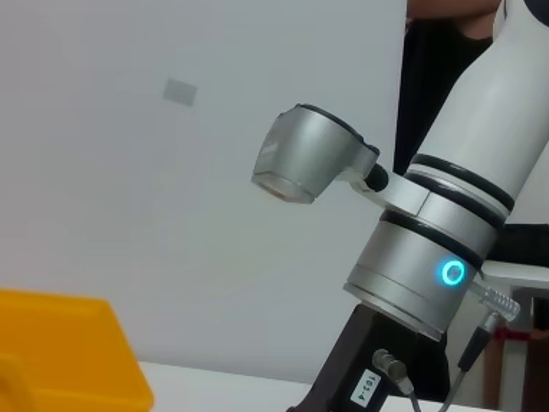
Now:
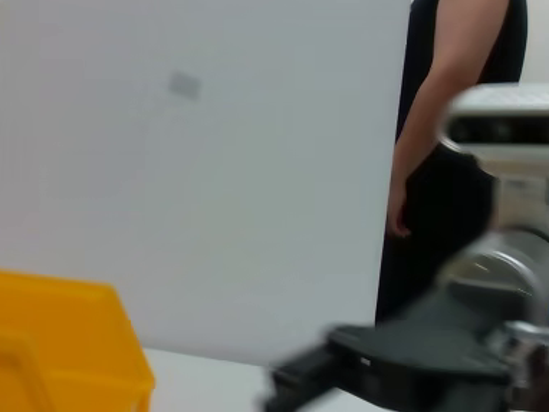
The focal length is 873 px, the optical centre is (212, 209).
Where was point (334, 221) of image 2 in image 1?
[335, 227]
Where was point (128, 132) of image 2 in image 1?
[123, 142]
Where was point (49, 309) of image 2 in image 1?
[42, 327]
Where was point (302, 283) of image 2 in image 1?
[305, 291]
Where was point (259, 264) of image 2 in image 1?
[260, 273]
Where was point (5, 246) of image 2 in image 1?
[0, 261]
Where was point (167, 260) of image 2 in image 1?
[166, 271]
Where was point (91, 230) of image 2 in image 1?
[87, 243]
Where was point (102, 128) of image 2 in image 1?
[96, 138]
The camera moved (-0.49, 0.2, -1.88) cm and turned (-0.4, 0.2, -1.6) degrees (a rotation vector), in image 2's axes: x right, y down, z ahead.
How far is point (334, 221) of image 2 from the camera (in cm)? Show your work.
In image 1: (335, 227)
Lens distortion: small
Corrected for the turn = (335, 227) rotated by (0.4, -0.2, 1.6) degrees = (331, 224)
Shift in x = 331 - 334 = -3 px, too small to triangulate
Depth ≈ 83.5 cm
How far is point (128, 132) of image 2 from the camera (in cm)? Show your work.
In image 1: (123, 142)
Lens distortion: small
Corrected for the turn = (123, 142) rotated by (0.4, -0.2, 1.6) degrees = (122, 133)
Shift in x = 122 - 128 = -6 px, too small to triangulate
Depth ≈ 85.9 cm
